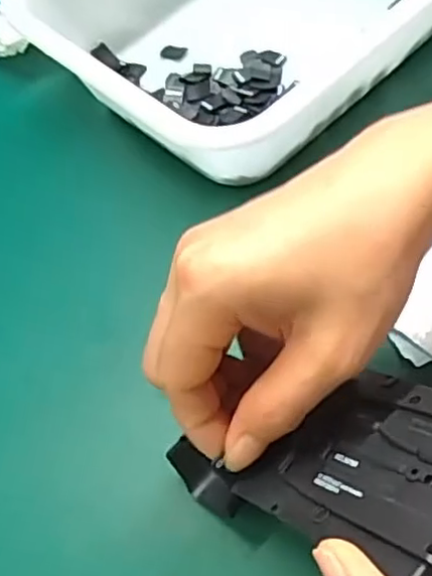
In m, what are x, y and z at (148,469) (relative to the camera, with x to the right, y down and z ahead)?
(-0.029, 0.081, 0.286)

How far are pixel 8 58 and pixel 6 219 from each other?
12.0 cm

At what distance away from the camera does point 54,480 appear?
0.968 ft

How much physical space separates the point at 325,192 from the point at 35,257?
195mm

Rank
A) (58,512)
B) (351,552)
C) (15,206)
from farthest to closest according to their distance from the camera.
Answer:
(15,206) > (58,512) > (351,552)

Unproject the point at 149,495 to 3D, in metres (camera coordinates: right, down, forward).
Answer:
(-0.028, 0.091, 0.281)

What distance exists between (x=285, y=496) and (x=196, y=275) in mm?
80

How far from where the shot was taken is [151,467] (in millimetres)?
286

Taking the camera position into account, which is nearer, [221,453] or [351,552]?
[351,552]

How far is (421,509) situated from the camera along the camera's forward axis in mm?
181

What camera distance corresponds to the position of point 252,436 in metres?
0.219

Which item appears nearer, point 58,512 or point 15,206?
point 58,512

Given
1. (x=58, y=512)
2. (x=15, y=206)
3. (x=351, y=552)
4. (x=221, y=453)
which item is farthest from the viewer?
(x=15, y=206)

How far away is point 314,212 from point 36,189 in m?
0.219

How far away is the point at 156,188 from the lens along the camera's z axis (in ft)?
1.151

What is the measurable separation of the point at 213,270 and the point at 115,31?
27.1 cm

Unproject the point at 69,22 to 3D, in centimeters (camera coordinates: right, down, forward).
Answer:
(-7.9, -14.5, 39.3)

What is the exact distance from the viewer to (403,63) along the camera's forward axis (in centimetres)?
38.7

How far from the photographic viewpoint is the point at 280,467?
0.224 meters

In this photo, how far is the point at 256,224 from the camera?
0.676 ft

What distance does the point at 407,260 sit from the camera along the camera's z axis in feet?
0.660

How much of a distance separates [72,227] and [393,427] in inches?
8.25
